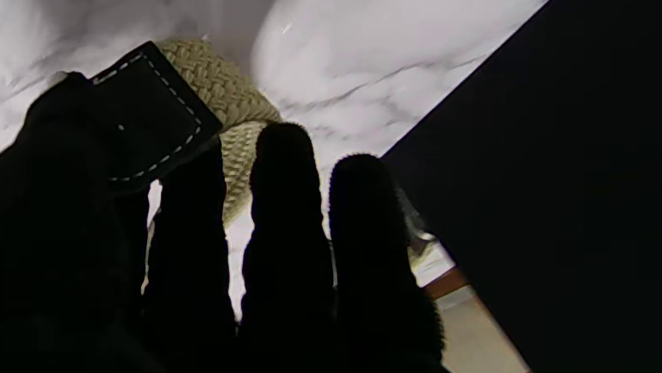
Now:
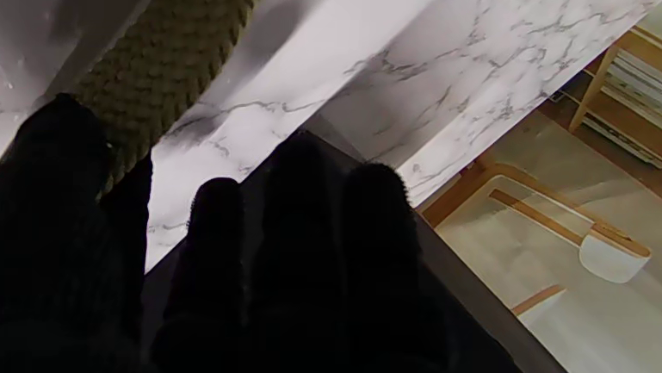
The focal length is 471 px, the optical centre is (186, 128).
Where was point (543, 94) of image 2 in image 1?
out of view
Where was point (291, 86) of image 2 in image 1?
out of view
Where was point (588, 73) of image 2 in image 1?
out of view
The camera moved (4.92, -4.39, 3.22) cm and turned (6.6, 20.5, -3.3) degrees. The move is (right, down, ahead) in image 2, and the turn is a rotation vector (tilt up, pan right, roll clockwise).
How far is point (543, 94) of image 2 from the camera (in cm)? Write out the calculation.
Match in image 1: out of view, so can't triangulate
Depth by eye ≈ 38.5 cm
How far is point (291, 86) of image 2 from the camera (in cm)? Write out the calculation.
Match in image 1: out of view, so can't triangulate
Depth by eye ≈ 18.8 cm
